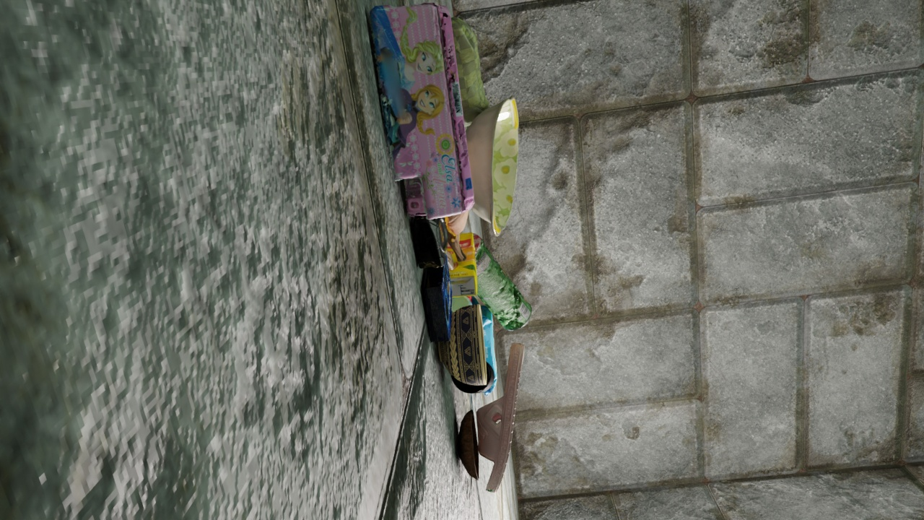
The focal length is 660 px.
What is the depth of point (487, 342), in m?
1.330
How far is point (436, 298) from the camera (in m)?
0.885
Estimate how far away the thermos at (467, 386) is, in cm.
115.3
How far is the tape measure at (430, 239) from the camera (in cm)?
82.7
